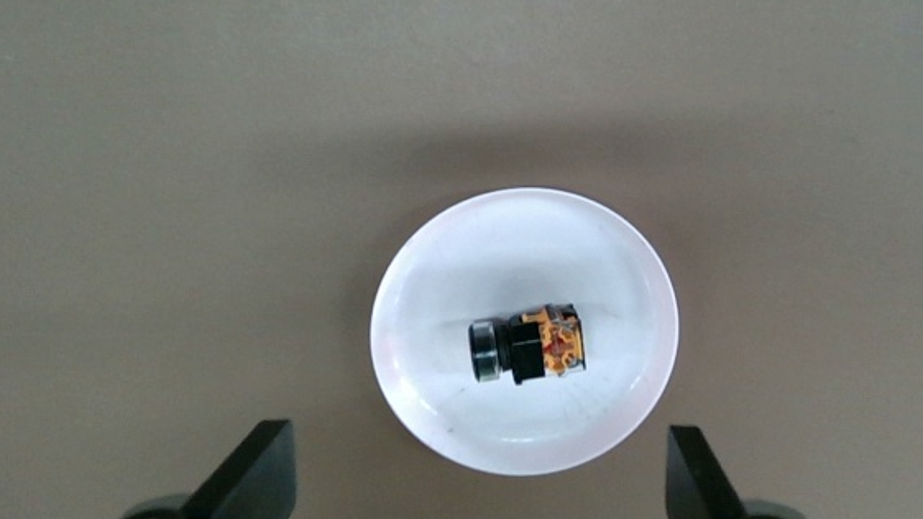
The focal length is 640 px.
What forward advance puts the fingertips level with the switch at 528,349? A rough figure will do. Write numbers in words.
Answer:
one hundred ninety-nine millimetres
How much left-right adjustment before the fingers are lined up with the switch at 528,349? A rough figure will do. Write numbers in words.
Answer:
thirteen millimetres right
